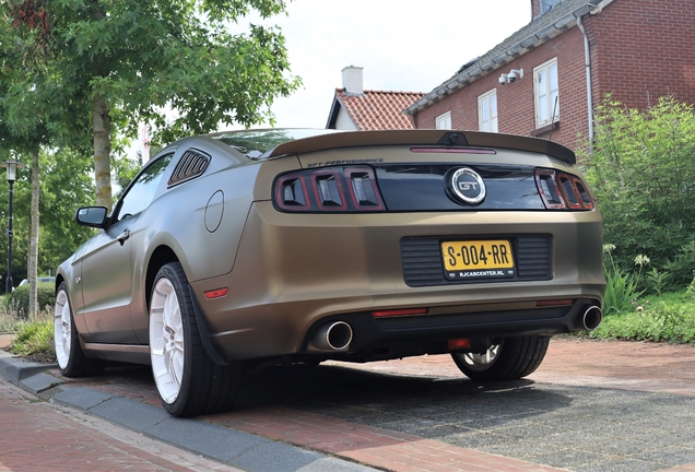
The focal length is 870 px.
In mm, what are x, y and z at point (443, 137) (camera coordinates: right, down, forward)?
(484, -500, 4406)

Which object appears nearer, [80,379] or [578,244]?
[578,244]

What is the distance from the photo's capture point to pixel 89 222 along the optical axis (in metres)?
6.33

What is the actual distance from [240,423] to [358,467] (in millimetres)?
1234

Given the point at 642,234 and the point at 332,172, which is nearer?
the point at 332,172

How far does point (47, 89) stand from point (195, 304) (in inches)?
290

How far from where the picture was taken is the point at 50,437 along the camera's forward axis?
191 inches

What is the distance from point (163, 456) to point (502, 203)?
2.06 m

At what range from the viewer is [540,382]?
541 cm

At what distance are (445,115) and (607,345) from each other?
17.4 m

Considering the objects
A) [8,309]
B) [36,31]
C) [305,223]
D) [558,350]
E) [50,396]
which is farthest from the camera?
[8,309]

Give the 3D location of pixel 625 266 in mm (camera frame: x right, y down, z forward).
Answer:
(3829, 414, 11992)

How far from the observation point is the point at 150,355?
5184 mm

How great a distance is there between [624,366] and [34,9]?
25.4 ft

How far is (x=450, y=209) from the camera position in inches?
166

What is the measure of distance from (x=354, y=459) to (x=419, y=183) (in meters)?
1.44

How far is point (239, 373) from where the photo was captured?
4.61m

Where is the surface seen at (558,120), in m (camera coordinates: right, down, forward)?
(4.67, -2.55, 19.25)

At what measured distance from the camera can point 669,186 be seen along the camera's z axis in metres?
12.3

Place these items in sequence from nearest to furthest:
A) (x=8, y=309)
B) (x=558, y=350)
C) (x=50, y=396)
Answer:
(x=50, y=396)
(x=558, y=350)
(x=8, y=309)

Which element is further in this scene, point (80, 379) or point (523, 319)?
point (80, 379)

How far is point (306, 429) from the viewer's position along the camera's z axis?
4117 millimetres

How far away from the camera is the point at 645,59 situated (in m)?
18.5
